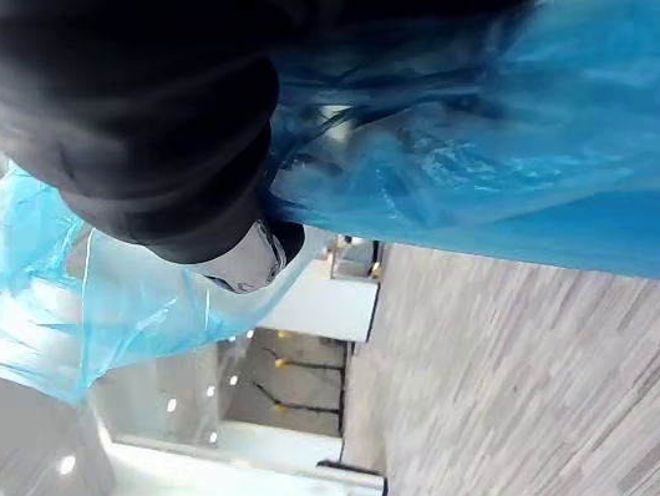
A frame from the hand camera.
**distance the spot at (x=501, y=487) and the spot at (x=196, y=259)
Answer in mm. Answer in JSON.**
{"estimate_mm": 1705}

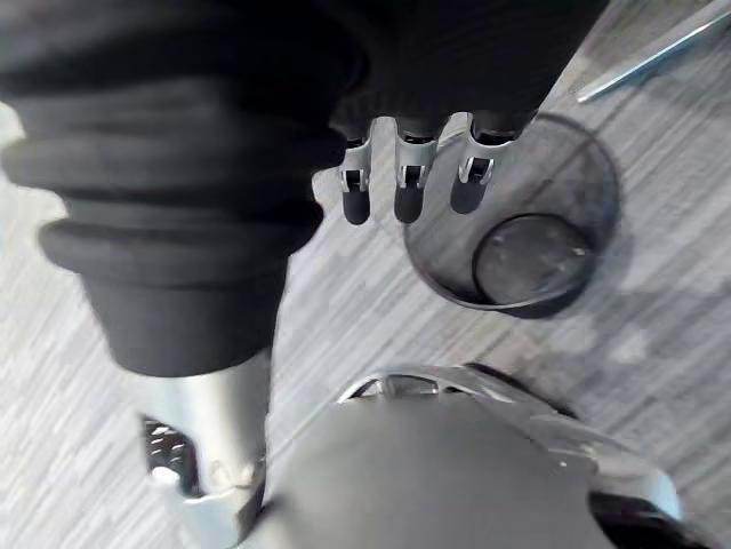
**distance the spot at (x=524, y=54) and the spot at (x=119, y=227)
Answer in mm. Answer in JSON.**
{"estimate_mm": 92}

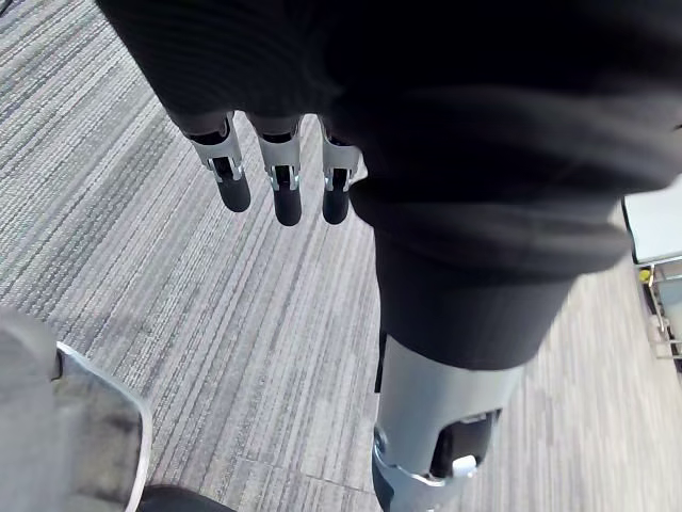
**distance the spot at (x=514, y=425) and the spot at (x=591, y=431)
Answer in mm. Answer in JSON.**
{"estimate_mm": 549}

